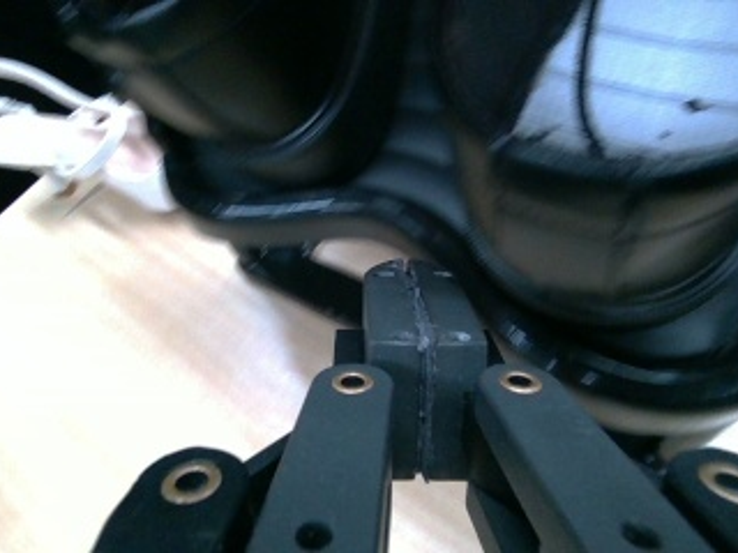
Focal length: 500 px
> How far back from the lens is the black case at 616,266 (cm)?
about 12.1 centimeters
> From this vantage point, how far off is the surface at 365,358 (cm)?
about 9.0 centimeters
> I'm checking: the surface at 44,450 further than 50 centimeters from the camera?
no
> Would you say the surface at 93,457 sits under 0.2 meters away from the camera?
no
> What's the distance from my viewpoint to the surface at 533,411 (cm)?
about 6.8 centimeters
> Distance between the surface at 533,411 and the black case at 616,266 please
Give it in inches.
about 2.7 inches
